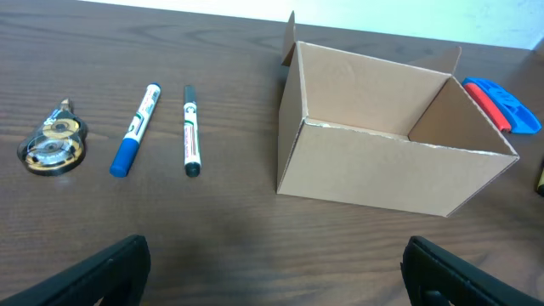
approach-axis distance from the gripper tips to the marker at (x=123, y=160) (inches) = 6
jaw tips to the box at (x=392, y=144) forward along the gripper's pointing direction (inches) = 5
the box at (x=392, y=144) horizontal offset from tool tip (inches; use signs: + is right) = 4
left/right shift for the marker at (x=123, y=160) (inches; positive means right) = -5
